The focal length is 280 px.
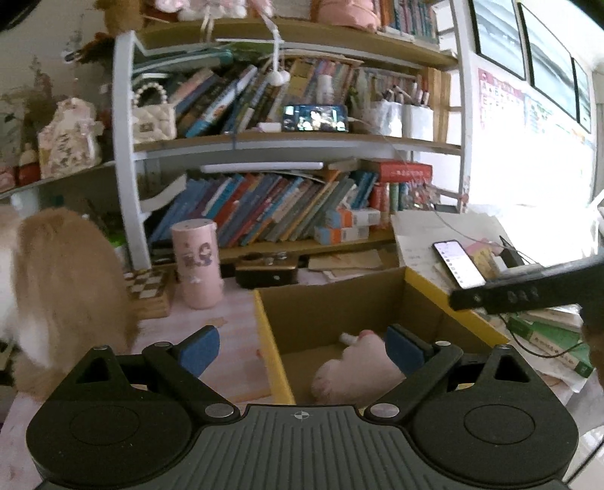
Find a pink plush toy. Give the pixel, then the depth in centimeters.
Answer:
[355, 373], 29.2 centimeters

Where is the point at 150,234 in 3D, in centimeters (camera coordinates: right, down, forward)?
(-39.7, -6.7, 65.5)

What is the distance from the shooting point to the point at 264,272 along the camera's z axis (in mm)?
583

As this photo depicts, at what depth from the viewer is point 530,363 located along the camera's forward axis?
32.6 cm

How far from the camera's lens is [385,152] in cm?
96.1

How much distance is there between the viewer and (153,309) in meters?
0.48

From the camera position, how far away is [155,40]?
1.501ft

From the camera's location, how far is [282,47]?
56.9 centimetres

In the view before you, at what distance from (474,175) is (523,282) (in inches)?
51.83

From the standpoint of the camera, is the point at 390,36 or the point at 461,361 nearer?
the point at 461,361

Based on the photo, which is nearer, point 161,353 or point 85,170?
point 161,353

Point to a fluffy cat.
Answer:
[57, 298]

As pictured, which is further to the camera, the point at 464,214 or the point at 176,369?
the point at 464,214

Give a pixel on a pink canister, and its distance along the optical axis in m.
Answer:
[198,262], 0.494 m

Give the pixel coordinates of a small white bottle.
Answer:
[349, 339]

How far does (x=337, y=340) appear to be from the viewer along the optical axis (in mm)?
432

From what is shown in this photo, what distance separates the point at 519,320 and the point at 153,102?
876 mm

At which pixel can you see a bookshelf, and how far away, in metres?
(264,147), 0.704 metres

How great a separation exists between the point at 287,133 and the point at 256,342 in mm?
461

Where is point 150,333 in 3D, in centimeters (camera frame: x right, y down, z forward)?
(-27.7, 13.2, 44.3)

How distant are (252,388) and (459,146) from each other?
86.7cm

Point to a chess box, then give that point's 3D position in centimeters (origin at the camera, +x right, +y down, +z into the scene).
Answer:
(149, 290), at (-30.5, 6.0, 49.8)

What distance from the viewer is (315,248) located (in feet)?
2.40
